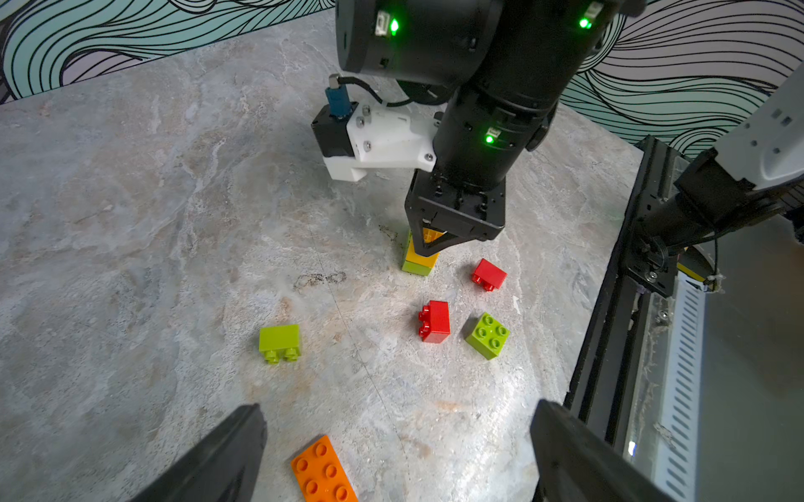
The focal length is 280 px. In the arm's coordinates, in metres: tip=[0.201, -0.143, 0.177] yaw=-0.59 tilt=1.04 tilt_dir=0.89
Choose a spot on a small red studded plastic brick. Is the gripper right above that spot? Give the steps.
Small red studded plastic brick: at (434, 316)
Where the gripper would land: (364, 433)
Offset right in the image ~ 0.060 m
Offset up in the image ~ 0.092 m
Image right, in the arm's axes = (cos(yaw), sin(yaw)) = (cos(-0.59), sin(-0.59)) = (0.831, -0.556)
Image up, in the arm's axes = (-sin(yaw), cos(yaw)) = (0.556, 0.831)
Move = offset right * image right + offset up * image up = 0.060 * (0.831, -0.556) + 0.092 * (0.556, 0.831) = (0.101, 0.043) m
Goal = tip + move = (0.201, -0.143) + (0.101, 0.043) = (0.302, -0.100) m
Length of the move = sqrt(0.101**2 + 0.043**2) = 0.110 m
Lined up (within 0.02 m)? 0.110 >= 0.02, so no
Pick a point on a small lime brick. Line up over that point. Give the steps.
Small lime brick: at (487, 339)
Where the gripper would land: (364, 433)
Offset right in the image ~ 0.120 m
Offset up in the image ~ 0.078 m
Image right, in the arm's axes = (cos(yaw), sin(yaw)) = (cos(-0.59), sin(-0.59)) = (0.831, -0.556)
Image up, in the arm's axes = (-sin(yaw), cos(yaw)) = (0.556, 0.831)
Move = offset right * image right + offset up * image up = 0.120 * (0.831, -0.556) + 0.078 * (0.556, 0.831) = (0.143, -0.002) m
Goal = tip + move = (0.201, -0.143) + (0.143, -0.002) = (0.344, -0.145) m
Length of the move = sqrt(0.143**2 + (-0.002)**2) = 0.143 m
Already lined up (within 0.02 m)? 0.143 >= 0.02, so no
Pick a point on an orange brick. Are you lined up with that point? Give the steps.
Orange brick: at (319, 473)
Where the gripper would land: (364, 433)
Offset right in the image ~ -0.035 m
Offset up in the image ~ -0.026 m
Image right, in the arm's axes = (cos(yaw), sin(yaw)) = (cos(-0.59), sin(-0.59)) = (0.831, -0.556)
Image up, in the arm's axes = (-sin(yaw), cos(yaw)) = (0.556, 0.831)
Move = offset right * image right + offset up * image up = -0.035 * (0.831, -0.556) + (-0.026) * (0.556, 0.831) = (-0.044, -0.002) m
Goal = tip + move = (0.201, -0.143) + (-0.044, -0.002) = (0.157, -0.145) m
Length of the move = sqrt((-0.044)**2 + (-0.002)**2) = 0.044 m
Lined up (within 0.02 m)? 0.044 >= 0.02, so no
